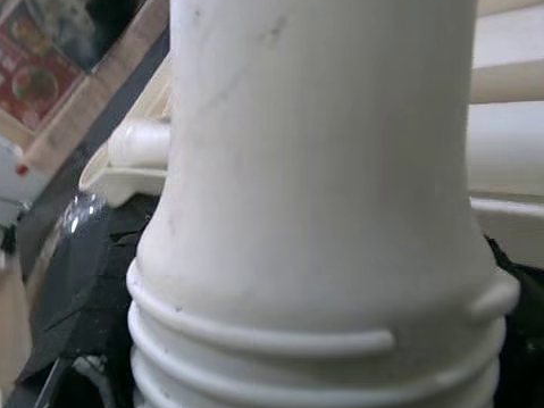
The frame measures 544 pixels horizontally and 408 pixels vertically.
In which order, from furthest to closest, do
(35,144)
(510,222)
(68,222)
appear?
1. (35,144)
2. (68,222)
3. (510,222)

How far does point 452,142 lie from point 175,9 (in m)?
0.042

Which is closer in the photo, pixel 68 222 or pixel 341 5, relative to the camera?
pixel 341 5

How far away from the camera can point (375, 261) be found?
5.7 cm

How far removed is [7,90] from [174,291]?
995 millimetres

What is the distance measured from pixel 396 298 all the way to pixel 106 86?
0.974 meters

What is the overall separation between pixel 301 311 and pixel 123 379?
0.028m

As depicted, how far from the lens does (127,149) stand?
33.5 cm

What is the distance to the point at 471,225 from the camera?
66 mm

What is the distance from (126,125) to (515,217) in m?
0.302

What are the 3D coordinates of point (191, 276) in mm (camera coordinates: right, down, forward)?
(-10, 9, 57)

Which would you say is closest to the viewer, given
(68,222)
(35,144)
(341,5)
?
(341,5)

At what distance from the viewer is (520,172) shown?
0.411 feet

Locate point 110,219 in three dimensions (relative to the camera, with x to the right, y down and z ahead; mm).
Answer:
(-135, 13, 384)

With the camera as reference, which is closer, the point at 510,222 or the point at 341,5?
the point at 341,5

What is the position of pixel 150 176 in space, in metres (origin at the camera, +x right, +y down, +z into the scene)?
(-0.081, -0.018, 0.308)

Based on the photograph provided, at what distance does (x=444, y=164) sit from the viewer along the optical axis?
6.1 centimetres

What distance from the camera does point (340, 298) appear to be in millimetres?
56

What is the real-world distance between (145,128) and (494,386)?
0.997ft

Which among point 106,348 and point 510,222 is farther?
point 510,222

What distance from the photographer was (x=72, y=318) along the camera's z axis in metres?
0.067

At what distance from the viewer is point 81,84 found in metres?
0.918

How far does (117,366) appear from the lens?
63mm
